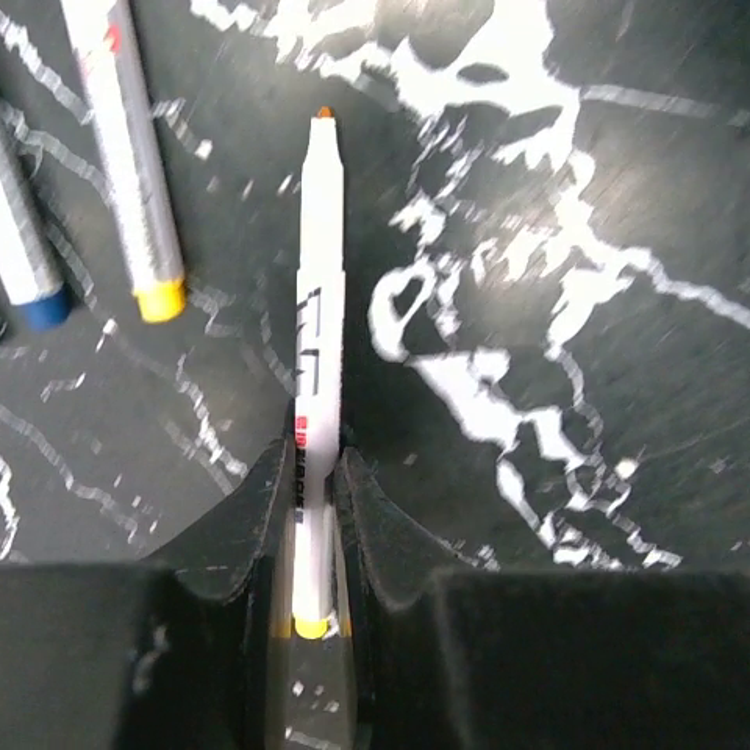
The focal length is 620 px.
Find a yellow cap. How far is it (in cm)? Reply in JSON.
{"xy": [163, 303], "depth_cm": 13.1}
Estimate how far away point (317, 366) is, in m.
0.14
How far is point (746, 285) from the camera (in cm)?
12.3
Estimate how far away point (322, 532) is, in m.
0.14
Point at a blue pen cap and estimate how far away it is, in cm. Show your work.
Position in the image: (44, 313)
Endpoints: (26, 320), (69, 302)
Apparent size = √((69 - 26)² + (320 - 302)²) = 47 px
Actual size ≈ 1.0 cm
Distance = focal length × actual size / apparent size = 620 × 1.0 / 47 = 13.2 cm
